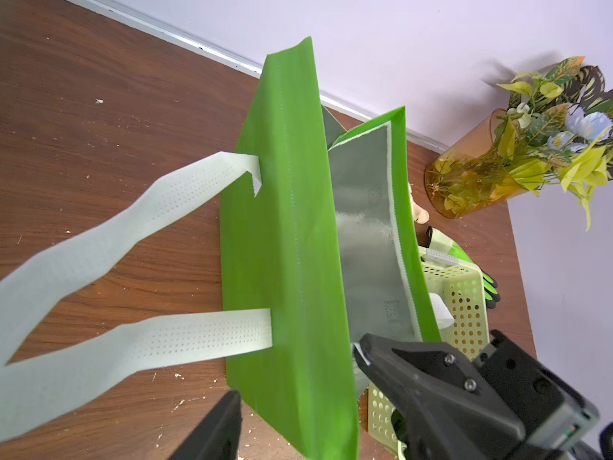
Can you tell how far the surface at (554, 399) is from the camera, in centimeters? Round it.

About 12cm.

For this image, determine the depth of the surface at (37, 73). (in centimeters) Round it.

About 37cm.

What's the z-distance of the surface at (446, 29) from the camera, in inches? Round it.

About 17in.

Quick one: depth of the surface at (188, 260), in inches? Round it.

About 14in.

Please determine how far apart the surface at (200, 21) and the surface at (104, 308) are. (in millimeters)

About 439mm.

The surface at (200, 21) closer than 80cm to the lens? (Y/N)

Y.

